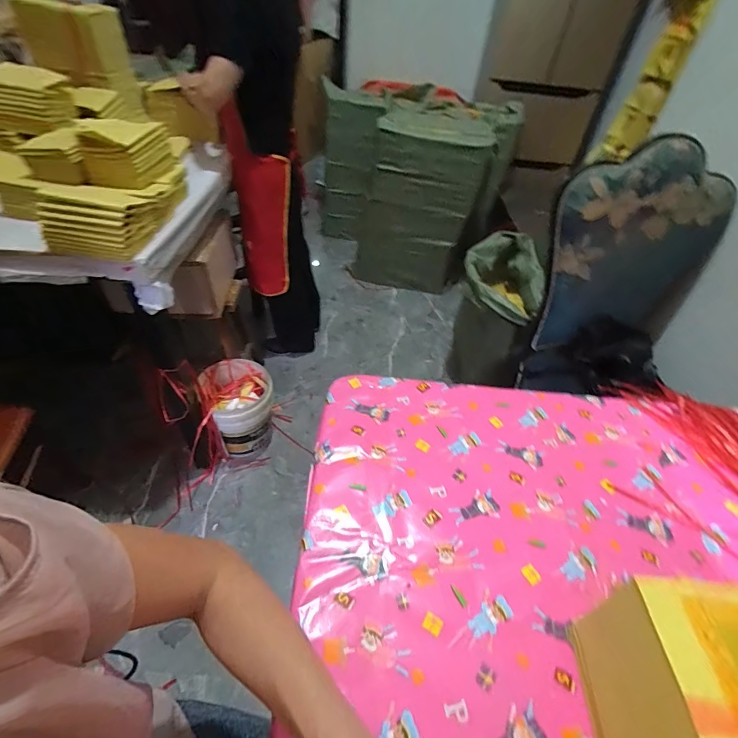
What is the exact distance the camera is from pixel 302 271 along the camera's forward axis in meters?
1.66

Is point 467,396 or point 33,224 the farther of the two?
point 33,224

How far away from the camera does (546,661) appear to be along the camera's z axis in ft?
1.48

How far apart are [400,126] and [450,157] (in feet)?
0.80

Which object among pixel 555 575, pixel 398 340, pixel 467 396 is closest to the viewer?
pixel 555 575

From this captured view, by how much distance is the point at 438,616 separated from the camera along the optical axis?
0.47 m

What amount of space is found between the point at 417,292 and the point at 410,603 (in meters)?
1.82

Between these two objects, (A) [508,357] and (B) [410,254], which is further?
(B) [410,254]

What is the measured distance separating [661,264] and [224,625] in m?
1.32

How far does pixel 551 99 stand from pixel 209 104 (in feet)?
5.38

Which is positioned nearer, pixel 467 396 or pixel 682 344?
pixel 467 396

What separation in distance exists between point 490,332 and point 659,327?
0.55 m

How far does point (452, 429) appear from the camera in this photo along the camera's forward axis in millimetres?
670

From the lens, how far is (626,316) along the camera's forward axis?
4.049 ft

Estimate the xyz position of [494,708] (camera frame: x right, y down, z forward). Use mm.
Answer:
(132, 355, 419)

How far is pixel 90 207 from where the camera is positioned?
0.77 m

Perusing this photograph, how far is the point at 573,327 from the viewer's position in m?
1.27

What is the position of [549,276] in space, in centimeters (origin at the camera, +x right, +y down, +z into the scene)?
(54.4, -28.0, 120.3)

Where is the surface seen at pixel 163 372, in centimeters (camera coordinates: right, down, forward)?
(-54.6, 1.0, 106.0)

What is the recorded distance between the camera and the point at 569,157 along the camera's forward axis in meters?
2.10

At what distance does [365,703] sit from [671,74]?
253.3cm

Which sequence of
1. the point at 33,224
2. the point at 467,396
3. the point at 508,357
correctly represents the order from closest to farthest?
1. the point at 467,396
2. the point at 33,224
3. the point at 508,357

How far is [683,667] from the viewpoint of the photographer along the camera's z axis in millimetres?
332
